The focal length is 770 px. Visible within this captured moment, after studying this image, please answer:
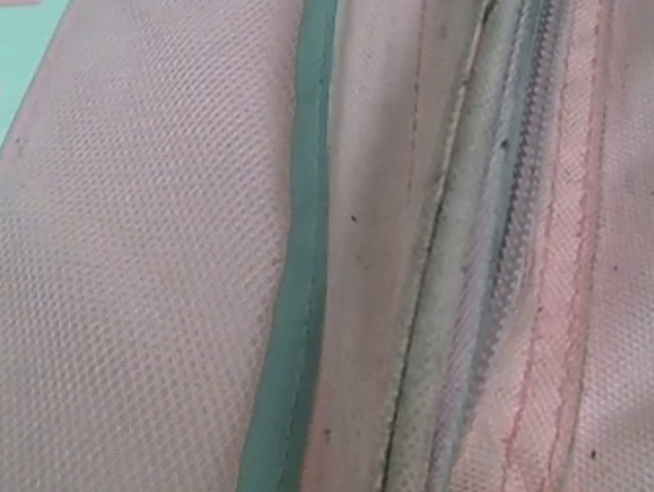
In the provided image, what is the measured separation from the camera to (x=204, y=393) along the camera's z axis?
13.7 cm

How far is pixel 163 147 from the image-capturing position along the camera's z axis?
0.162 meters

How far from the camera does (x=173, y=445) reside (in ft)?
0.442

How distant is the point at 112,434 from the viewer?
0.453ft

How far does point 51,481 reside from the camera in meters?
0.137

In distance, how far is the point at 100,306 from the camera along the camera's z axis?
0.490 feet

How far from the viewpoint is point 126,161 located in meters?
0.164

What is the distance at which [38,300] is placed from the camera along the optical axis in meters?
0.154

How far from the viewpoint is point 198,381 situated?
138 millimetres
